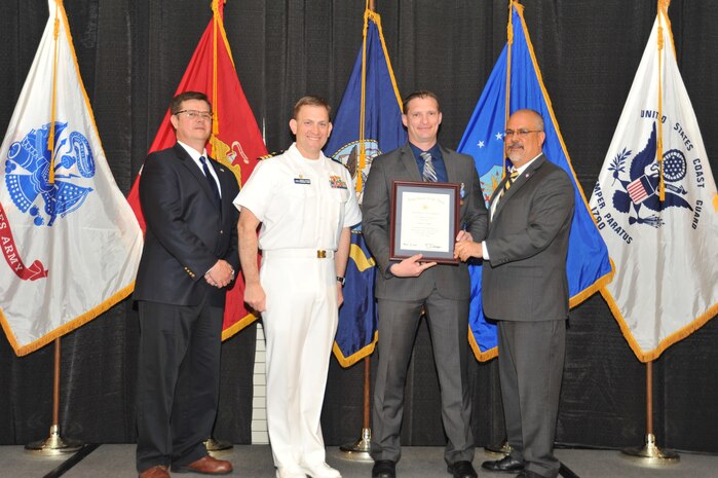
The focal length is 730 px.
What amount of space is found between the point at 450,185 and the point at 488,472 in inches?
63.0

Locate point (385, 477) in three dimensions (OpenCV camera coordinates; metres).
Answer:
(0.14, 1.22, 3.73)

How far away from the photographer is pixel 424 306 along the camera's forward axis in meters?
3.78

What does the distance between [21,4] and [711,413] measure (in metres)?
5.05

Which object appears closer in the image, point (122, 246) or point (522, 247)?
point (522, 247)

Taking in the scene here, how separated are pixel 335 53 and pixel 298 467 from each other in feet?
8.29

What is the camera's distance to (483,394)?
4676mm

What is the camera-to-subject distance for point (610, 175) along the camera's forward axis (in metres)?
4.35

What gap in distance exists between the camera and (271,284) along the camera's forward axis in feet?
11.6

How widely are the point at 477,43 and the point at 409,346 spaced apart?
2.08 m

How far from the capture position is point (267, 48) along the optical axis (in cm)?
465

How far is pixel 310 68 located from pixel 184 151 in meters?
1.25

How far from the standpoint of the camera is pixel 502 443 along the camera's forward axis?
4.43m

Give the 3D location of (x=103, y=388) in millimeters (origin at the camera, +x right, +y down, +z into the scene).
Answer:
(-1597, 930, 4562)

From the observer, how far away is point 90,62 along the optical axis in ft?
15.1

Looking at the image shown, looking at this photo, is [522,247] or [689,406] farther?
[689,406]

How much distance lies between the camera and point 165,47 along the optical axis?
4574mm

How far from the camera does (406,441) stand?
4656mm

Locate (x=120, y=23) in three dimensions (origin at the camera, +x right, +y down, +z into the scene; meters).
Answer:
(-1.49, -1.35, 4.57)

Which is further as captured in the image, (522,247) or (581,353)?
(581,353)

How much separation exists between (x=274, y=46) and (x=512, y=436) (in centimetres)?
275
